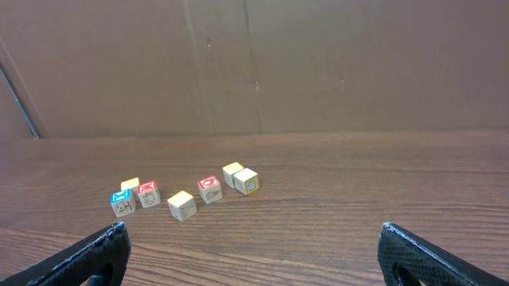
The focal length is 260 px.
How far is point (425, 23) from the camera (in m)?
0.47
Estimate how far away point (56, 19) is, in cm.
69.1
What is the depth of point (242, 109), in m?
0.65
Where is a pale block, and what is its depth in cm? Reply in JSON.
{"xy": [180, 202], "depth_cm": 39.0}
